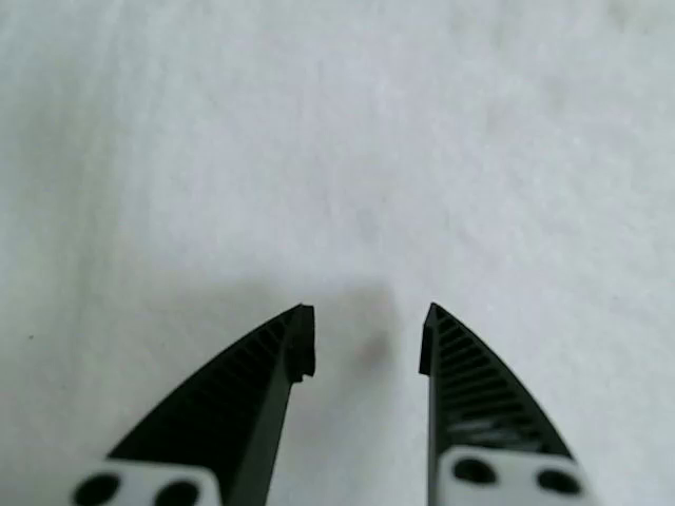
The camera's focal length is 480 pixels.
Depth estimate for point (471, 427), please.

0.08 meters

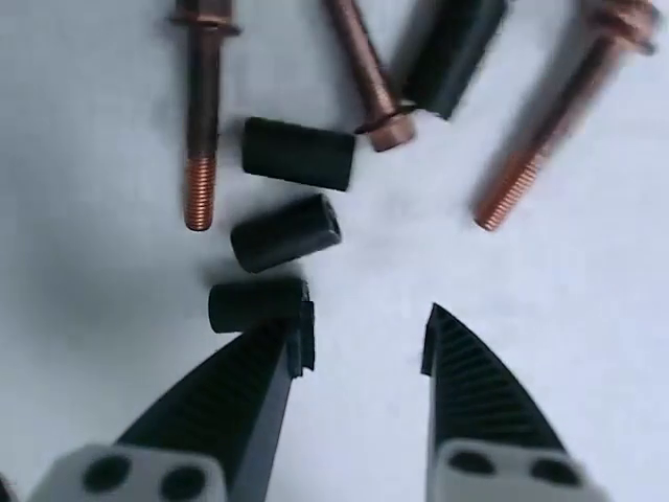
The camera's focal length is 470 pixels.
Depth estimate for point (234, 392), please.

0.10 meters

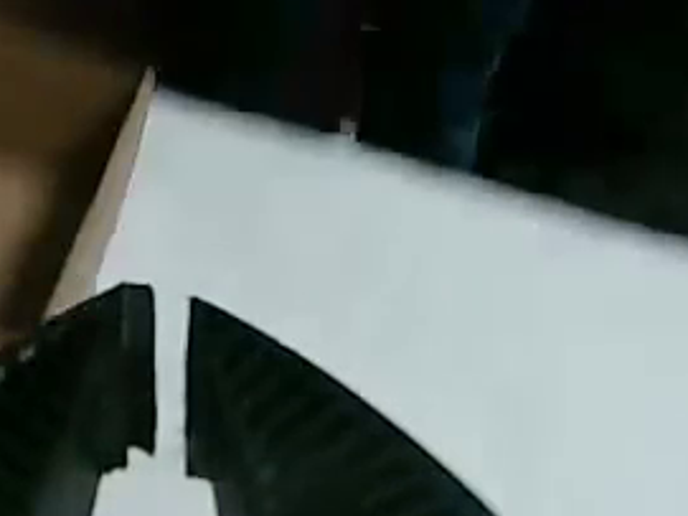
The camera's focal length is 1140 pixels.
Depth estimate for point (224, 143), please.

0.51 meters

